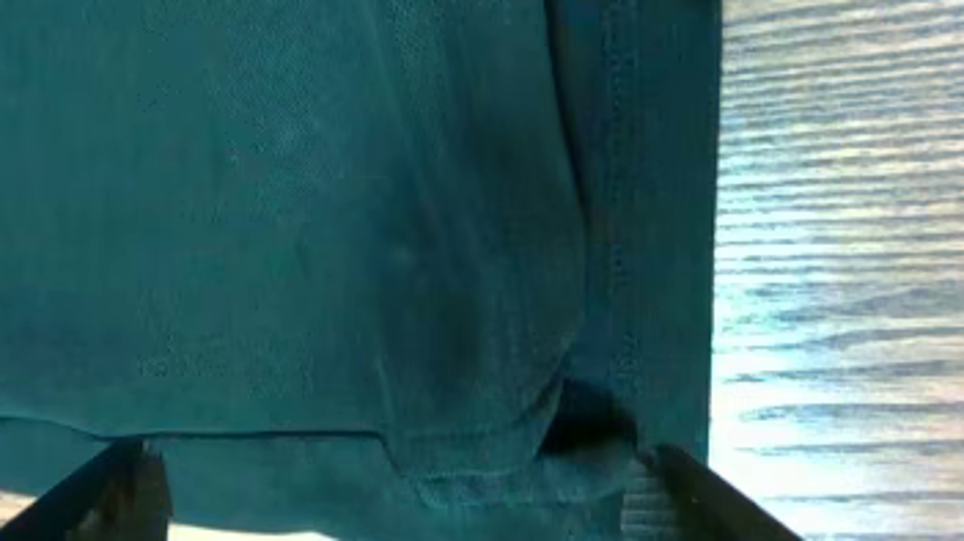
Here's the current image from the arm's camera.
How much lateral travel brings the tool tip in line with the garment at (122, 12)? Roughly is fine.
left by 5 cm
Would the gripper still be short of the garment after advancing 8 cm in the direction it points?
yes
